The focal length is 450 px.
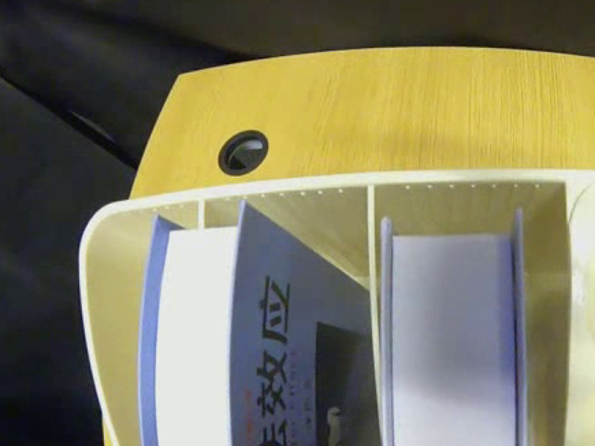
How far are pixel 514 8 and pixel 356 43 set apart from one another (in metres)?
0.177

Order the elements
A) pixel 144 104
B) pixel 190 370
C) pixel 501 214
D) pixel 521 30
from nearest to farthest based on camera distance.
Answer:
pixel 190 370
pixel 501 214
pixel 521 30
pixel 144 104

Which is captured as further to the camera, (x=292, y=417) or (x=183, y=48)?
(x=183, y=48)

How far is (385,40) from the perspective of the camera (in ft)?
1.449

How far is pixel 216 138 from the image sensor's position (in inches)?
18.44

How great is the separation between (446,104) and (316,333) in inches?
12.25

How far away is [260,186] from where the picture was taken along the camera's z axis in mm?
191

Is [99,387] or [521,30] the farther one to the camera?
[521,30]

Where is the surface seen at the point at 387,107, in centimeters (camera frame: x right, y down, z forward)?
(8.0, -13.0, 41.0)

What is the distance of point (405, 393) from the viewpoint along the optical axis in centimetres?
10.1

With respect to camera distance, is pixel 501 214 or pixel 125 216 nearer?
pixel 501 214

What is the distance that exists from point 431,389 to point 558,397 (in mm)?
89

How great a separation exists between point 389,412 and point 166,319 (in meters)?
0.074

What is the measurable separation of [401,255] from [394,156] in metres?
0.286

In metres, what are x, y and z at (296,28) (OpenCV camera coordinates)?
(-0.023, -0.244, 0.443)

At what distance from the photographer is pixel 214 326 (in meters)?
0.123

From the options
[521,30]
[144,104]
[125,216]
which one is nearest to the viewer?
[125,216]

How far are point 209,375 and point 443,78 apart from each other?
15.57 inches

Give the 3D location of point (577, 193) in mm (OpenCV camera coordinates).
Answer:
(107, -17, 145)

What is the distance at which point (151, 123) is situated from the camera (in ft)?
2.310

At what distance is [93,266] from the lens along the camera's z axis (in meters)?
0.228

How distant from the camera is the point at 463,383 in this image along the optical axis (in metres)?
0.096

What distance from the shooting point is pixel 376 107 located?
414 mm
